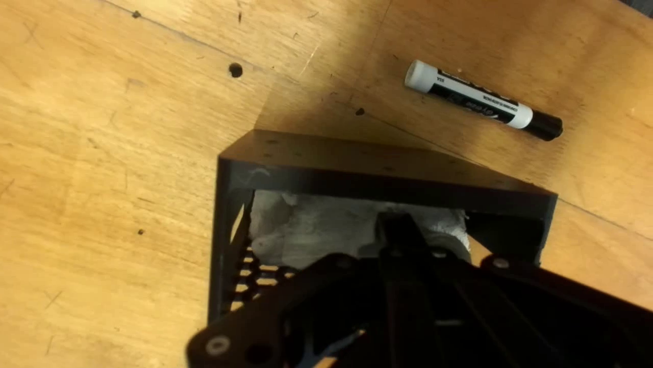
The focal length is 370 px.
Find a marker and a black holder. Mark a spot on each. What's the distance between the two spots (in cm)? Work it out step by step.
Marker: pixel (427, 79), depth ≈ 24.9 cm
Black holder: pixel (486, 197), depth ≈ 14.5 cm
Offset in the image plane ≈ 7.5 cm
Depth offset = 24.9 - 14.5 = 10.4 cm
Total distance = √(offset in the image plane² + depth offset²) = √(7.5² + 10.4²) = 12.8 cm
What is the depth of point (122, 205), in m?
0.266
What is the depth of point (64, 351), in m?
0.286
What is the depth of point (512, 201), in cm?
14.7
